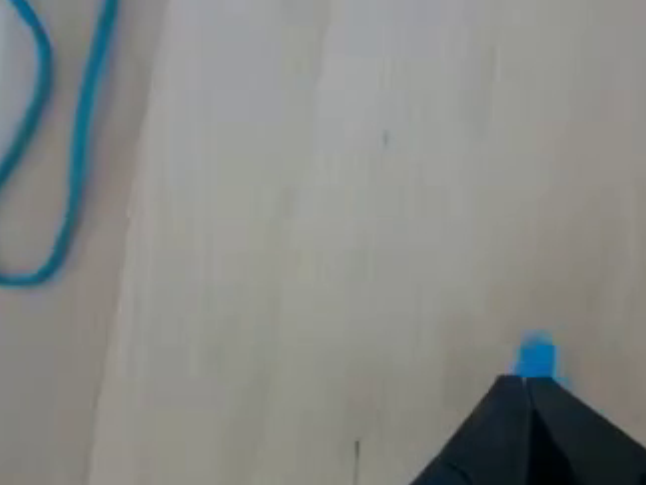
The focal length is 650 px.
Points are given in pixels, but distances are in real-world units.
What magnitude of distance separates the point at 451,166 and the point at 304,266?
0.04 meters

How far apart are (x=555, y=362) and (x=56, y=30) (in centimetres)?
16.0

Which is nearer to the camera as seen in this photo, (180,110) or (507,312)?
(507,312)

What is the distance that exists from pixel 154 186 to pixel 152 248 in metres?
0.02

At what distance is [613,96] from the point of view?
0.15 metres

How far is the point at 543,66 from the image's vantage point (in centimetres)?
15.6

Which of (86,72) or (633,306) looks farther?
(86,72)

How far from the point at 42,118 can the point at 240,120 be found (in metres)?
0.06

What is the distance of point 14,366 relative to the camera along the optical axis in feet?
0.62

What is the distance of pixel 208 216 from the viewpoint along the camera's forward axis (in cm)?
17.8

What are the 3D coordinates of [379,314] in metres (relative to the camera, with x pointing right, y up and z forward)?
(0.014, -0.018, 0.161)

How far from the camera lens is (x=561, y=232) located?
0.15 m

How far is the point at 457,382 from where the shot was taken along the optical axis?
153 mm

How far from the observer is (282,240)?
0.561 feet

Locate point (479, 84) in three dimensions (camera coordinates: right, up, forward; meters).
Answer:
(0.039, 0.039, 0.160)

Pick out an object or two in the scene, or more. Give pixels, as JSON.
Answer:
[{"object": "blue rubber band", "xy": [535, 354]}]

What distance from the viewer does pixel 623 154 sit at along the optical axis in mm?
148
